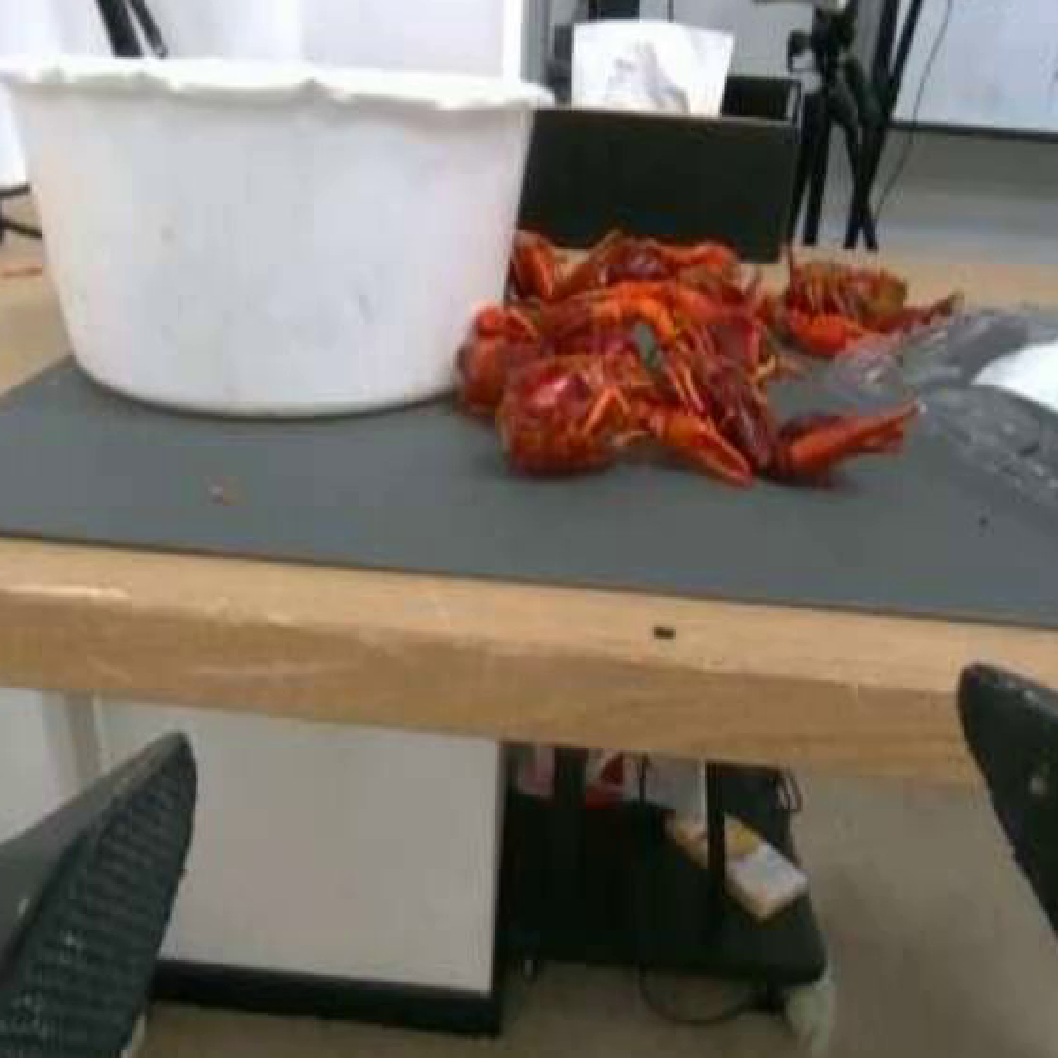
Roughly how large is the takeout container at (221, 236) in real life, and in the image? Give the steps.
Actual size ≈ 18.4 cm
Opposite edges: (41, 225), (507, 255)
Size in pixels = √((507 − 41)² + (255 − 225)²) = 467 px
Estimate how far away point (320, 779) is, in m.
1.074
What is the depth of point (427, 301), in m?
0.359
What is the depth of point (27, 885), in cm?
8.2
